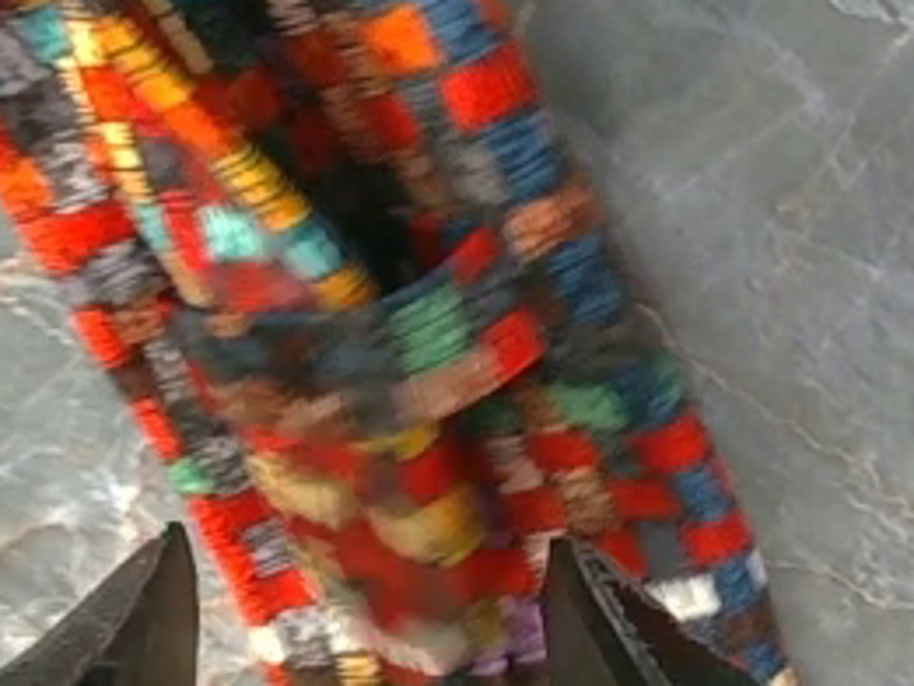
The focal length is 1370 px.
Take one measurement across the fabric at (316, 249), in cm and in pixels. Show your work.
Actual size ~ 5.7 cm
Endpoints: (105, 368), (545, 121)
Size in pixels = sqrt((545 - 105)**2 + (368 - 121)**2) = 505 px
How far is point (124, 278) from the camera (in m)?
0.150
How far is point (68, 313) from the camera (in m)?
0.160
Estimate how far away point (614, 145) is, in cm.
15.0
